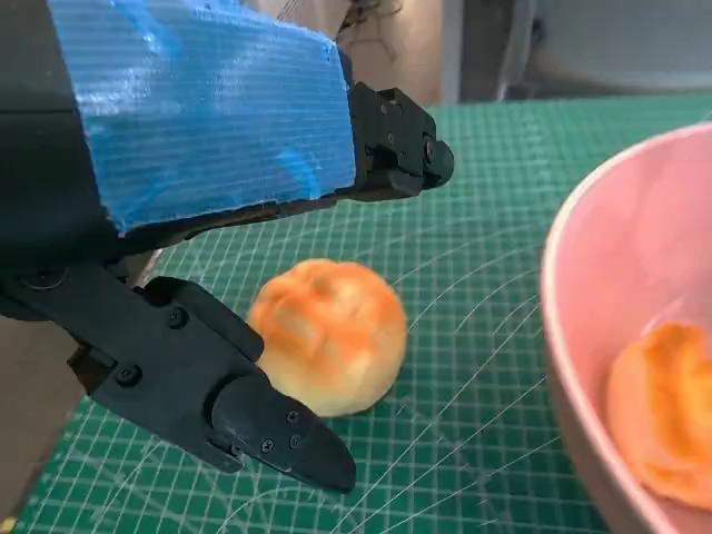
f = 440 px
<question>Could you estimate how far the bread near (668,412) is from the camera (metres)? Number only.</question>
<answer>0.144</answer>
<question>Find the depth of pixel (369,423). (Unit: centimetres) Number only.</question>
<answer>20.4</answer>
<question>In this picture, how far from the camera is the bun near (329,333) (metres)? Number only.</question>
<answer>0.178</answer>
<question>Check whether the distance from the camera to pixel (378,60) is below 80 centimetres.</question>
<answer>No.</answer>
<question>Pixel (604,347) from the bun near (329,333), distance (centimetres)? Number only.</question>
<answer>12.1</answer>
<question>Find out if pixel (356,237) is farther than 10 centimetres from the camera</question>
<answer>Yes.</answer>
